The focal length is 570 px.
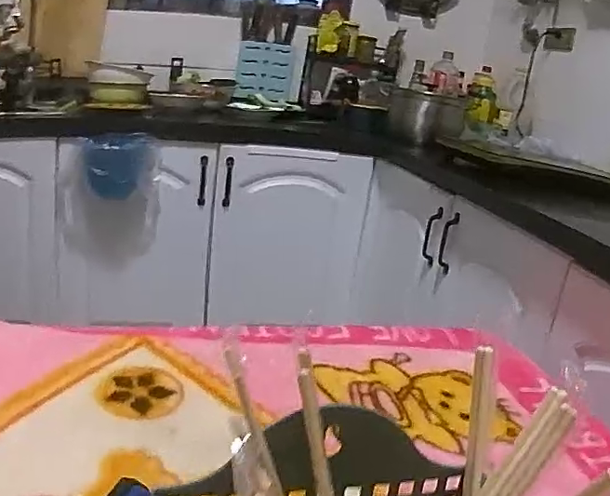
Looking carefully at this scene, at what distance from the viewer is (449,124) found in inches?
59.91

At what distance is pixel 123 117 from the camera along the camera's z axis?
4.383ft

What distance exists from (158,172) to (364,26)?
0.965m

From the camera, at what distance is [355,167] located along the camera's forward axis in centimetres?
149.6

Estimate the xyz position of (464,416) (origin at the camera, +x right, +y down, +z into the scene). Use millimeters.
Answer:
(162, 171, 553)

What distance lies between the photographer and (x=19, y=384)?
1.683 ft

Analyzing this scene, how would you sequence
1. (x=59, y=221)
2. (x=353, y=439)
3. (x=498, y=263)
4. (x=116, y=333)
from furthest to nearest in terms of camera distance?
(x=59, y=221) → (x=498, y=263) → (x=116, y=333) → (x=353, y=439)

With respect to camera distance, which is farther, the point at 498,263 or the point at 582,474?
the point at 498,263

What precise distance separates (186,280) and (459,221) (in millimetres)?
759

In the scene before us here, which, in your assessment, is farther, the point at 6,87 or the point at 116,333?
the point at 6,87

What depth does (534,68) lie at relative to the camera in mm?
1720

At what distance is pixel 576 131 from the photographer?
1502 millimetres

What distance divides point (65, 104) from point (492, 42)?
1.451 m

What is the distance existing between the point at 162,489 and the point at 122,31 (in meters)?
1.821

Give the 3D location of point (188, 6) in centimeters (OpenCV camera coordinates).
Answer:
(-41.6, -83.8, 183.4)

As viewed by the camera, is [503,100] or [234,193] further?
[503,100]

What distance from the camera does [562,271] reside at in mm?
760

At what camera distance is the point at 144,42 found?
1.787 m

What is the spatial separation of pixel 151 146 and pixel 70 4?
0.791 meters

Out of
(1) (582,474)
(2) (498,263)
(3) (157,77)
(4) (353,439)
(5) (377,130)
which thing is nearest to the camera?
(4) (353,439)

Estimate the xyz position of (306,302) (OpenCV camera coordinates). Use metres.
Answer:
(0.004, 0.151, 1.589)

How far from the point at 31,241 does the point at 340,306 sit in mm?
869

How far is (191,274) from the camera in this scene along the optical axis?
4.916 ft
